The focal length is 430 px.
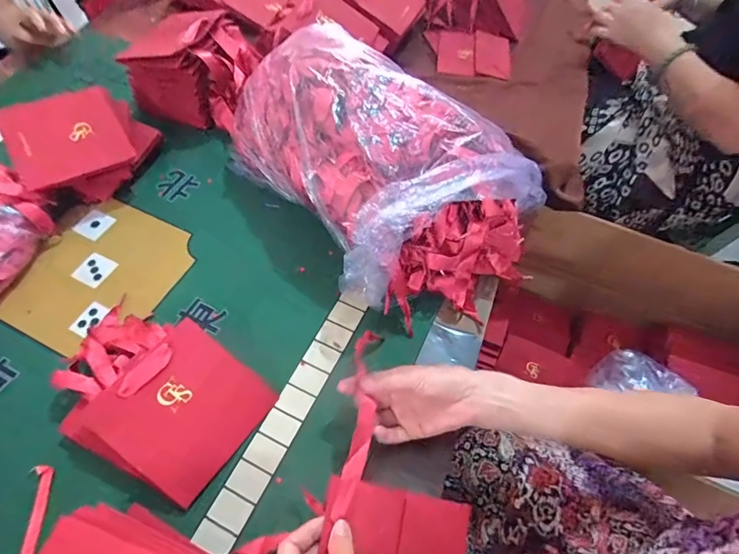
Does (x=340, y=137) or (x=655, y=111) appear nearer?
(x=340, y=137)

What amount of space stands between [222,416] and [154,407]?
0.068 m

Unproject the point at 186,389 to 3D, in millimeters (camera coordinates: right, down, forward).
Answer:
(-196, 120, 459)

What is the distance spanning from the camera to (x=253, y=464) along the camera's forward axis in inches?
18.00

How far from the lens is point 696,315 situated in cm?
81.6

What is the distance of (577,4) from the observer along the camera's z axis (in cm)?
93.0

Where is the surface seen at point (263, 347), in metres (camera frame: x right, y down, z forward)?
(-0.130, 0.086, 0.525)

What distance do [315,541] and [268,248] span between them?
0.364m

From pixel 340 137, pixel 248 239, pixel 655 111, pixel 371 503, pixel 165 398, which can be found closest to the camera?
pixel 371 503

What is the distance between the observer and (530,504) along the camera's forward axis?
1.613 ft

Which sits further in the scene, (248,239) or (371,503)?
(248,239)

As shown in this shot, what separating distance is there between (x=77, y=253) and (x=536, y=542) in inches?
26.71

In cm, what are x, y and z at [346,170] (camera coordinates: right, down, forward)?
(-2.7, -12.3, 49.8)

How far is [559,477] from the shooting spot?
50.6 cm

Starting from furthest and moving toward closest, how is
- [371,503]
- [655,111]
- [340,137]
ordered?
1. [655,111]
2. [340,137]
3. [371,503]

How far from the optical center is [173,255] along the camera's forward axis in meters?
0.591

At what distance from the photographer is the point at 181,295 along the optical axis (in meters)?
0.562

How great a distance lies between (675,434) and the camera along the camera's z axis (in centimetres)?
38.9

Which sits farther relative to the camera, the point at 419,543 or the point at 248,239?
the point at 248,239

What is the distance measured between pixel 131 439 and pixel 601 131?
903 mm

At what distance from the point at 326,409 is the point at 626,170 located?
74.2 centimetres

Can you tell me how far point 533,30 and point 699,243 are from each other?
1.971 ft

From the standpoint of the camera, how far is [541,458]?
0.529m
